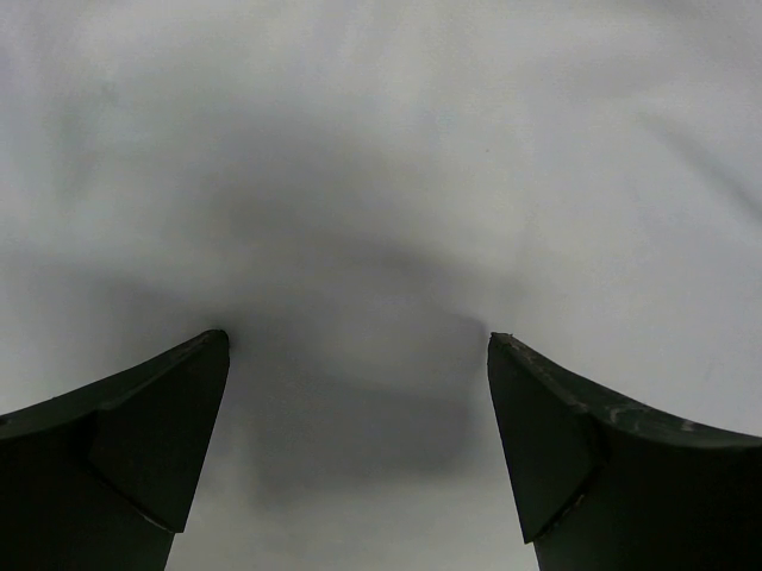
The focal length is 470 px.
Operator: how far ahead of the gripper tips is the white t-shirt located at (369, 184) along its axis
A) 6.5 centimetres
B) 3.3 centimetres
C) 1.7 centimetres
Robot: B
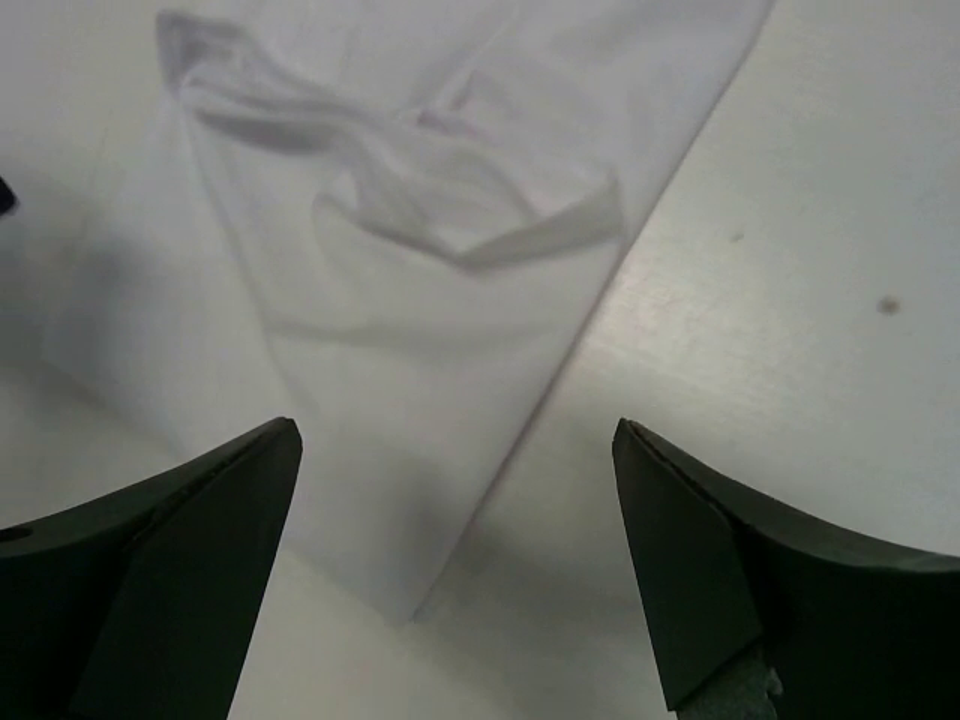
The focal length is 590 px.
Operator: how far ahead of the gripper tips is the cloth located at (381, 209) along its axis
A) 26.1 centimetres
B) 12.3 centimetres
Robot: B
